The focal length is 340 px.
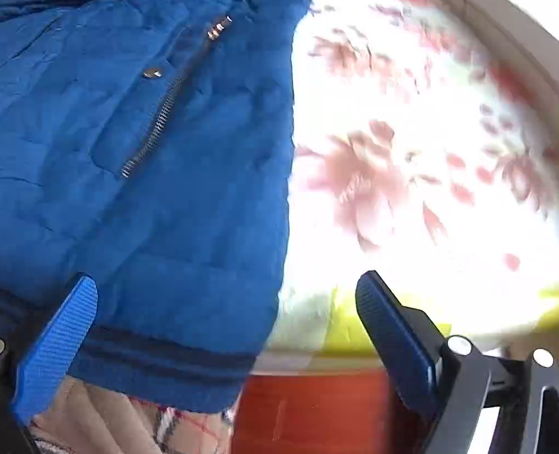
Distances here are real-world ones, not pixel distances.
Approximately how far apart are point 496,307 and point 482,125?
0.464 ft

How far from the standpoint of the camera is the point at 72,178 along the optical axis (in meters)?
0.14

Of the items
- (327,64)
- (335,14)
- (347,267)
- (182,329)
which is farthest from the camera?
(335,14)

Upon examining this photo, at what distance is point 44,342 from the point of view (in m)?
0.07

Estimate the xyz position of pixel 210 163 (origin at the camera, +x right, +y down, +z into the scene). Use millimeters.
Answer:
(-32, -30, 156)

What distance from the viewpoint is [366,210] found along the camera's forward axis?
0.531 ft

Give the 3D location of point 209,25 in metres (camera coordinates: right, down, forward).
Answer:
(-0.054, -0.165, 0.243)

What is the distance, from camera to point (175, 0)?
27.0 centimetres

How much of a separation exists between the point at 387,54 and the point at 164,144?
213mm

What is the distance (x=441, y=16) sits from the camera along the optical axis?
347 millimetres

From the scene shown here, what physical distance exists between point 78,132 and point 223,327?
0.432 feet

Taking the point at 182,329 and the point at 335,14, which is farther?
the point at 335,14

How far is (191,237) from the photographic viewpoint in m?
0.13

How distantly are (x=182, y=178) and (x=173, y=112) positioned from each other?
5.2 cm

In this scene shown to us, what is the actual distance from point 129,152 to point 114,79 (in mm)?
74

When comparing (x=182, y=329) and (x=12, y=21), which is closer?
(x=182, y=329)

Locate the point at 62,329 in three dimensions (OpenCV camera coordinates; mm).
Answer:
(-59, 31, 79)

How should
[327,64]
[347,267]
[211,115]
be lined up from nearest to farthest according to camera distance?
[347,267] → [211,115] → [327,64]

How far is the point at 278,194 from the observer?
15.2 cm

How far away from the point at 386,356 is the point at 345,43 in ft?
0.87

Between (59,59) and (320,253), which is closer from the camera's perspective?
(320,253)

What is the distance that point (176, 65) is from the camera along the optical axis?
206 millimetres

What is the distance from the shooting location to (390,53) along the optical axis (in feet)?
0.86
